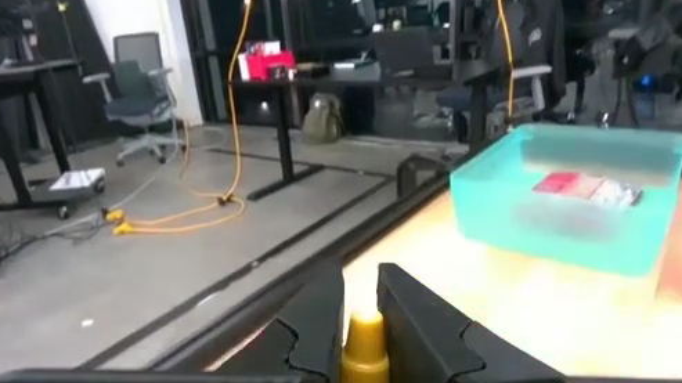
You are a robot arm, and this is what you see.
- Depth reading at the yellow bottle near column 364, row 380? Report lengths in m. Answer in a sentence.
- The depth of the yellow bottle near column 364, row 380 is 0.09 m.
- How far into the scene is the spot at column 240, row 57, counting from the camera? Report lengths in m. Answer in a sentence.
- The spot at column 240, row 57 is at a depth of 2.69 m.
- distance from the yellow bottle near column 364, row 380 to the spot at column 152, row 206? Report lengths in m. Answer in a sentence.
- Measured in 3D, the distance from the yellow bottle near column 364, row 380 to the spot at column 152, row 206 is 3.13 m.
- Let me know how far beyond the spot at column 241, row 179 the spot at column 320, row 20 sits along the viewing direction. Report lengths in m. Answer in a sentence.
- How much farther the spot at column 320, row 20 is than the spot at column 241, row 179 from the camera: 0.75 m.
- Can you tell me which is farther away, the spot at column 429, row 307 or the spot at column 152, row 206? Answer in a sentence.
- Given the spot at column 429, row 307 and the spot at column 152, row 206, the farther one from the lens is the spot at column 152, row 206.
- In this picture, how far from the camera is the spot at column 354, row 25? Report lengths in m. Answer in a sentence.
- The spot at column 354, row 25 has a depth from the camera of 3.94 m.
